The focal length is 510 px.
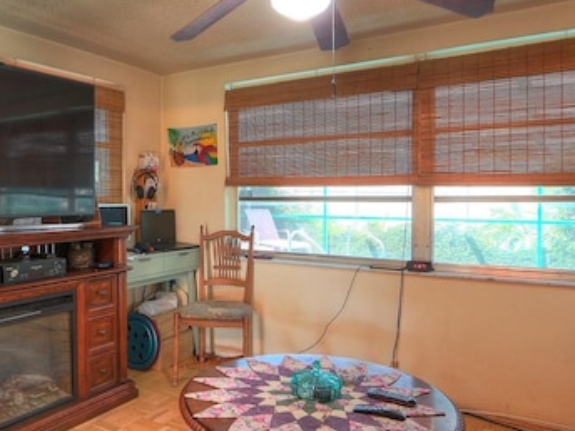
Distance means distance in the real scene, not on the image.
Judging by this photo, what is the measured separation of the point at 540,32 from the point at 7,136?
9.65ft

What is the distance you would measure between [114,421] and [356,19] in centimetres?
269

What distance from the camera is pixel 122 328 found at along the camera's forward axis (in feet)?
9.86

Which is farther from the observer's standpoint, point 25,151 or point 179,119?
point 179,119

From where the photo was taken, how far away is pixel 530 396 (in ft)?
10.0

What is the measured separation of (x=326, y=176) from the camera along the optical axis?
358cm

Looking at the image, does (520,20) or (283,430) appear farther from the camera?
(520,20)

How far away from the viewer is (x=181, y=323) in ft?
10.9

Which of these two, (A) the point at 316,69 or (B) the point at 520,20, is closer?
(B) the point at 520,20

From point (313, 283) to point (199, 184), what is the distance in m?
1.22

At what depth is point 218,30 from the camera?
3.09 meters

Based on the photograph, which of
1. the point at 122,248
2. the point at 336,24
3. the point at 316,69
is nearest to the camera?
the point at 336,24

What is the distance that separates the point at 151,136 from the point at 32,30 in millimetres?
1311

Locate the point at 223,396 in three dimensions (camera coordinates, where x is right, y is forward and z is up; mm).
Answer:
(-260, 1973, -707)

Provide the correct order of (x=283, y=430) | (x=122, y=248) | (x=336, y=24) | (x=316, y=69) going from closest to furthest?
(x=283, y=430) < (x=336, y=24) < (x=122, y=248) < (x=316, y=69)

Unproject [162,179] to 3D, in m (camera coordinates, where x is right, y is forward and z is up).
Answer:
(-1.06, 4.12, 0.30)

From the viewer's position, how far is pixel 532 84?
120 inches

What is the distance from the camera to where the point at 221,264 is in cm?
375

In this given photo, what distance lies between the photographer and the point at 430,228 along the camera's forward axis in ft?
11.1

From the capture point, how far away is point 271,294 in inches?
148

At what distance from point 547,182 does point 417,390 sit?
1498 mm

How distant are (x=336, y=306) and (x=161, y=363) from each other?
1309mm

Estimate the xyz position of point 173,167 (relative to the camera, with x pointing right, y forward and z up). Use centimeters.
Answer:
(-97, 415, 40)
